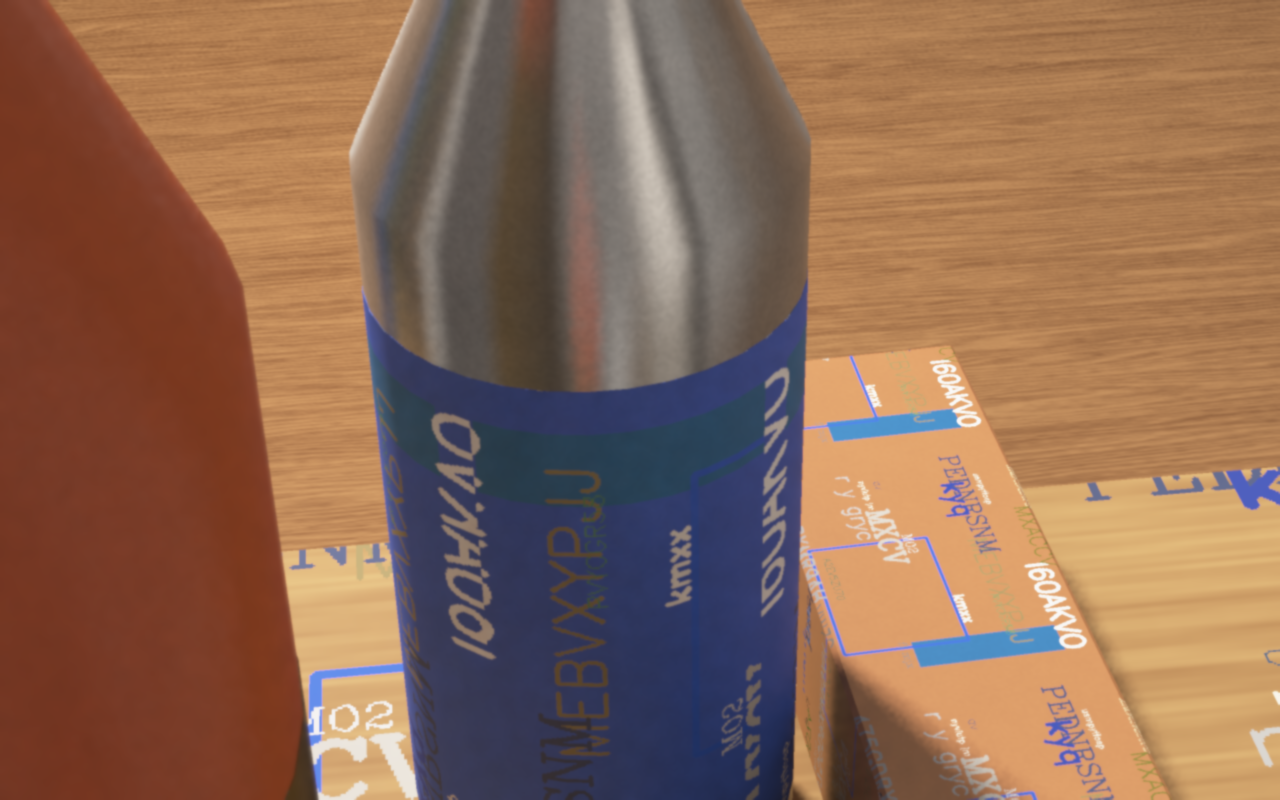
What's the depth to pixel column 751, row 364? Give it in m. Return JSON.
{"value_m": 0.29}
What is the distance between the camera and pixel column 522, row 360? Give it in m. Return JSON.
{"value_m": 0.28}
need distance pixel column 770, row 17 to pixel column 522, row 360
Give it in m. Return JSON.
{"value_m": 1.99}
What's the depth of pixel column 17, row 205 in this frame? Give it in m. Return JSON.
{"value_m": 0.13}
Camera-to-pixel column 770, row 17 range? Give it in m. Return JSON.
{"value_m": 2.23}
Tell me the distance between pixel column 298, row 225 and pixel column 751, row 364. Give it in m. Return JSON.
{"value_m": 1.66}
